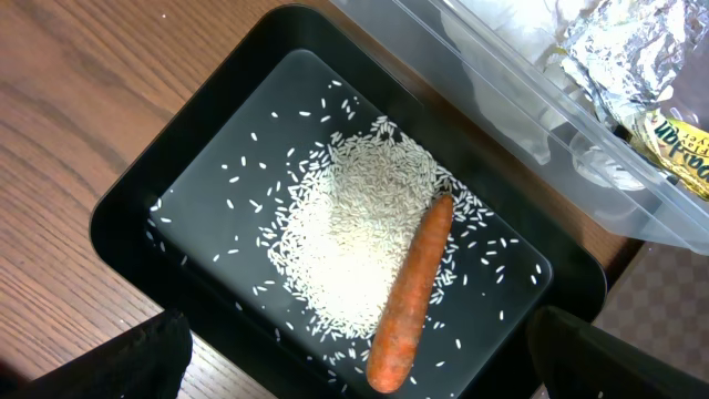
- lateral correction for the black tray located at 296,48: Left.
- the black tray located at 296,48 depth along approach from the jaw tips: 19 centimetres.
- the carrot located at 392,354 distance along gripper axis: 9 centimetres.
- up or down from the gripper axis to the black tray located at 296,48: Up.
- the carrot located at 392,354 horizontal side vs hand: Right.
